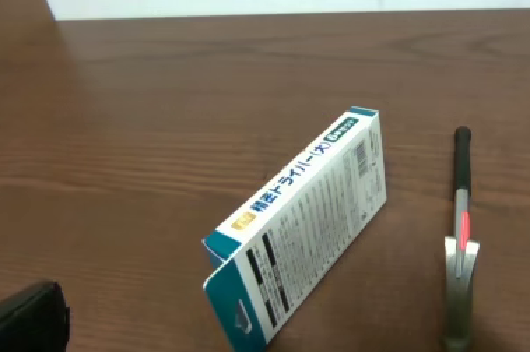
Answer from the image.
How long is the box seen at [276, 245] from one end to the other (cm)? Round it. Answer in JSON.
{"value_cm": 14}
